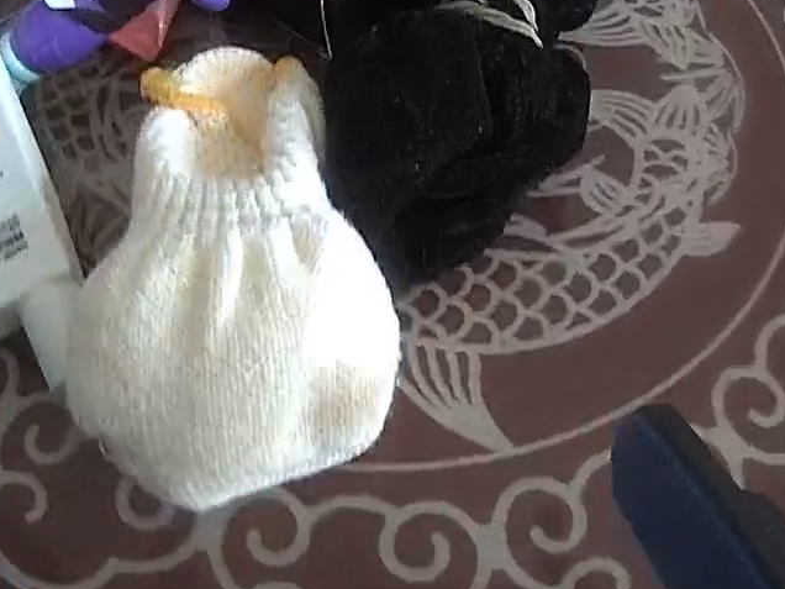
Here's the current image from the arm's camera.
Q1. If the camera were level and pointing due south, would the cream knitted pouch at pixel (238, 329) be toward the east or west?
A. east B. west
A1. A.

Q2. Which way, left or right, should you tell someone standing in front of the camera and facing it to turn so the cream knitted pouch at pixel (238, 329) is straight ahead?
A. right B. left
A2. A.

